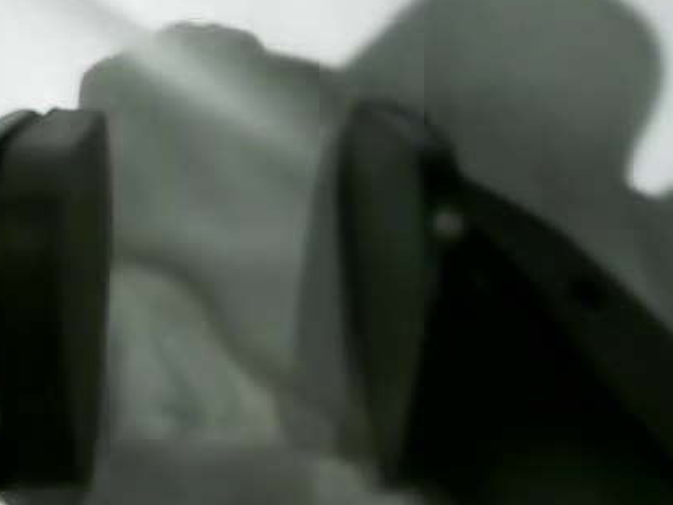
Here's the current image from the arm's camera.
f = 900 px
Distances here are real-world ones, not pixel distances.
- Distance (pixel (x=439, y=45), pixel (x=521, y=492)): 6 cm
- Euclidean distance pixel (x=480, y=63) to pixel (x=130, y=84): 5 cm
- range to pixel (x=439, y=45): 12 cm
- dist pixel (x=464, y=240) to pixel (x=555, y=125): 4 cm
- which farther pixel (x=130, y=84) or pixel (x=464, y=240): pixel (x=130, y=84)
